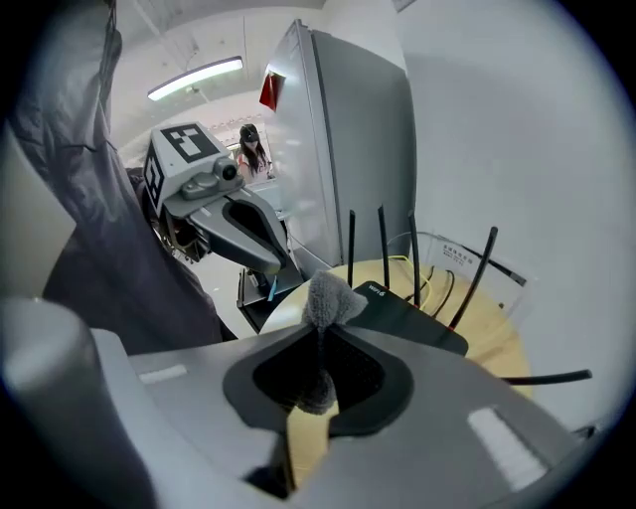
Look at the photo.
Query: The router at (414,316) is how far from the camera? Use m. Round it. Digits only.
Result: 0.24
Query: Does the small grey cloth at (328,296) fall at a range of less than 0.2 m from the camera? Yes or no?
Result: yes
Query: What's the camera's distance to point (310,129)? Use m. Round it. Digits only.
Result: 0.35
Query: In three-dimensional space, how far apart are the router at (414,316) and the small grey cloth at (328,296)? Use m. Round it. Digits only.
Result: 0.24
